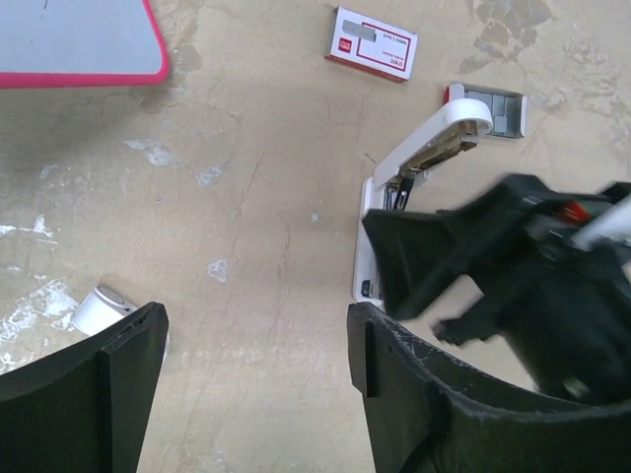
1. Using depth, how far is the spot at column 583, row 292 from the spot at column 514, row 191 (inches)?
about 2.2 inches
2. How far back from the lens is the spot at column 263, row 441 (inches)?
about 13.1 inches
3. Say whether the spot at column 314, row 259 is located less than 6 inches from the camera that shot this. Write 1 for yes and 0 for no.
0
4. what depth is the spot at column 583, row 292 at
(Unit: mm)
about 185 millimetres
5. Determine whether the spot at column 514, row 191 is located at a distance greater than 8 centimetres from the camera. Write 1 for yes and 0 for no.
1
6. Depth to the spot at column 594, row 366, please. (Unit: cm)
about 17.5 centimetres
